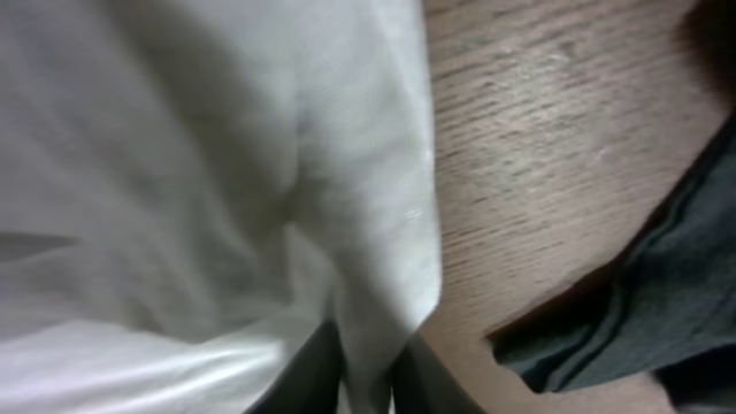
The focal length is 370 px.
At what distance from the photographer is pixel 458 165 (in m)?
0.07

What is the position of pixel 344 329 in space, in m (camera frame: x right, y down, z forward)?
(-0.005, 0.029, 0.086)

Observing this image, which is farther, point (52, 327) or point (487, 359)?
point (487, 359)

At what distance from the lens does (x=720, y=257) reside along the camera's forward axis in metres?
0.09

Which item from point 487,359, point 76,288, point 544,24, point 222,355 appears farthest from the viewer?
point 487,359

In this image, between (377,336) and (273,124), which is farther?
(377,336)

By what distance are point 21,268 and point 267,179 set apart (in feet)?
0.17

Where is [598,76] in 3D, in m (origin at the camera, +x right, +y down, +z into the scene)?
(0.039, -0.022, 0.062)

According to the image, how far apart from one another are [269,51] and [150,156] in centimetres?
2.8

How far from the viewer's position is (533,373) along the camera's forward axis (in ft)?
0.42

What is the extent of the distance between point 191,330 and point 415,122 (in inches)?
2.87

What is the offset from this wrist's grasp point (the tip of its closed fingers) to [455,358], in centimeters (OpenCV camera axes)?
(3.1, 1.6, 3.0)

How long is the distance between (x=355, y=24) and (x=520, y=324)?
0.10 meters

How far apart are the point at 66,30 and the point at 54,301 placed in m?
0.06

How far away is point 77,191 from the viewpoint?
0.06 metres

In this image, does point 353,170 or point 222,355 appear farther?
point 222,355

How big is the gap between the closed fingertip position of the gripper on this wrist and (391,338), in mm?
13

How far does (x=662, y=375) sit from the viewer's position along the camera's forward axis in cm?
16.4

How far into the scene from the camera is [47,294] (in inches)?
3.02

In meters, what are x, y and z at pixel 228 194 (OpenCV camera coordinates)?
(-0.025, -0.002, 0.068)

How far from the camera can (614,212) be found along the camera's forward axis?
86 mm

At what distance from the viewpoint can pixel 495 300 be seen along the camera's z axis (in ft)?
0.34

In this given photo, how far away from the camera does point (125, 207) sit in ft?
0.22

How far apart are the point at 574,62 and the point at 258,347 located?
96 mm

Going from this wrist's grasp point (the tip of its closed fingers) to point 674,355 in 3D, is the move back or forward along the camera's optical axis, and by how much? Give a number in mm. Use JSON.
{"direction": "forward", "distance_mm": 18}

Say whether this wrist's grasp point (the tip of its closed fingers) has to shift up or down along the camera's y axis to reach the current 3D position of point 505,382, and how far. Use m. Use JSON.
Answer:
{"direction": "down", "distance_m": 0.034}

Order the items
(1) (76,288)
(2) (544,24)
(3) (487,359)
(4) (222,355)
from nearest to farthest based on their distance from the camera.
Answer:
1. (2) (544,24)
2. (1) (76,288)
3. (4) (222,355)
4. (3) (487,359)
